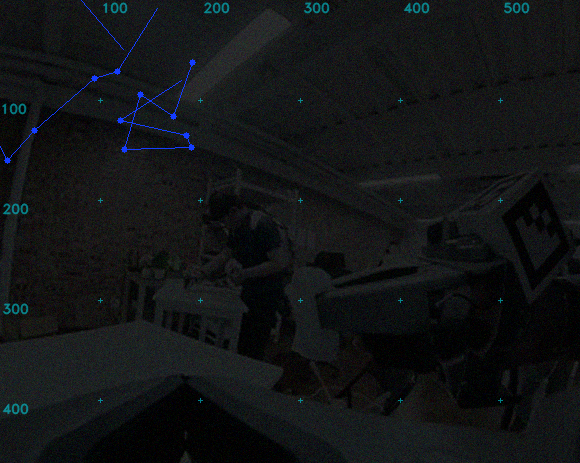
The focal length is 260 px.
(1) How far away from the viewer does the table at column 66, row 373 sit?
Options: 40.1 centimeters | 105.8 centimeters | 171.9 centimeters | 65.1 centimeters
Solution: 40.1 centimeters
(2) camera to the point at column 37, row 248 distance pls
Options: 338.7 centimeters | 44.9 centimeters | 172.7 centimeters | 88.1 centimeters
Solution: 172.7 centimeters
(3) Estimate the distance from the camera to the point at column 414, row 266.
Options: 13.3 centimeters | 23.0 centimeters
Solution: 23.0 centimeters
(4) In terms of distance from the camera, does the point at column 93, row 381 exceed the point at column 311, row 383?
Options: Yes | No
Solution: No
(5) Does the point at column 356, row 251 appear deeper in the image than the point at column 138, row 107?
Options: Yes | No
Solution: Yes
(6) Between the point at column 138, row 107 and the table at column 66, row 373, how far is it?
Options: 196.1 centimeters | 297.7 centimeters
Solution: 297.7 centimeters
